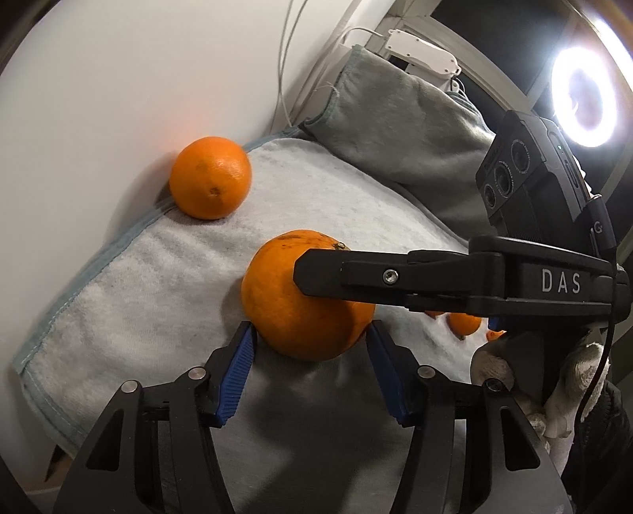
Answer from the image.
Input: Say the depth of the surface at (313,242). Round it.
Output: Around 11 cm
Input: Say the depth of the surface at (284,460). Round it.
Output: Around 9 cm
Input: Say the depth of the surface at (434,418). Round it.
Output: Around 5 cm
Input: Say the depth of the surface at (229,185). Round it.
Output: Around 15 cm
